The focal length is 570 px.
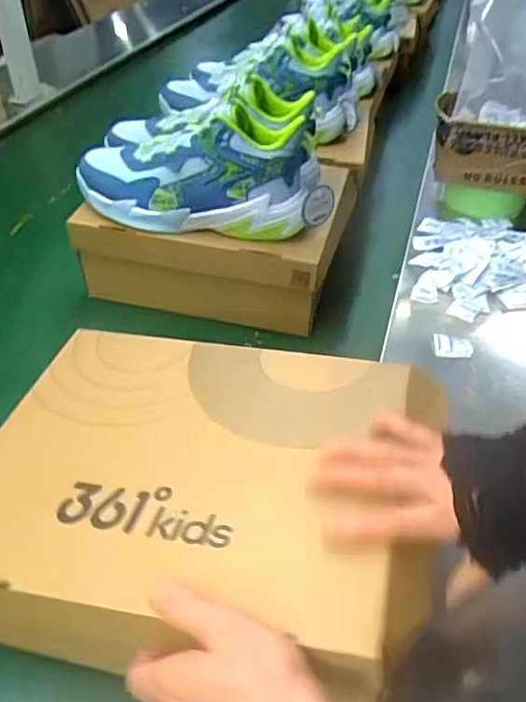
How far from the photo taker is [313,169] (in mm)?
712

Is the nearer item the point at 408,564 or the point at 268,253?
the point at 408,564

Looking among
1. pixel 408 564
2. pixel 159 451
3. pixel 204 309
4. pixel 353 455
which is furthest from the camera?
pixel 204 309

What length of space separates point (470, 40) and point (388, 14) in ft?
1.276

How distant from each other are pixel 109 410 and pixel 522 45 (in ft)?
2.826

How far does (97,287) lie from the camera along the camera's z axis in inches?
29.51

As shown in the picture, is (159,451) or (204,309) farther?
(204,309)

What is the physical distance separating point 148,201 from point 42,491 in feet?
1.271

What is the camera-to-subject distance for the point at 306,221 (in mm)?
675

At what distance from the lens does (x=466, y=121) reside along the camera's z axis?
0.879 meters

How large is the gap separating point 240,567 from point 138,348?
25.3cm

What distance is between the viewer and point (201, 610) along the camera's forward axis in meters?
0.296

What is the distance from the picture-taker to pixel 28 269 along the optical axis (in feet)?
3.010

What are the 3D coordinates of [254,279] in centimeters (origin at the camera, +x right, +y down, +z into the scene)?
(-1.1, -8.6, 68.7)

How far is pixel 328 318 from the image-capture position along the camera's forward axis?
0.773 metres

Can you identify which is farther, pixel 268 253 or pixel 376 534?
pixel 268 253

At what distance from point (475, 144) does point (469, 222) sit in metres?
0.120

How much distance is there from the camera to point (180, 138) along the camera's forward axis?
656mm

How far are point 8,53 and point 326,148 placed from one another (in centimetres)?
83.3

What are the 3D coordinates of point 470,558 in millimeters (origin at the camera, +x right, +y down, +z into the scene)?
(125, 125, 342)

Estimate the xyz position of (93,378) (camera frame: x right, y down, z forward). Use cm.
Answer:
(-14.9, 2.4, 49.8)

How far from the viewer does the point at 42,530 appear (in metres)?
0.376

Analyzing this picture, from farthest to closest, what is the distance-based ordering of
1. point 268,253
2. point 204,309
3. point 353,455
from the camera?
point 204,309
point 268,253
point 353,455
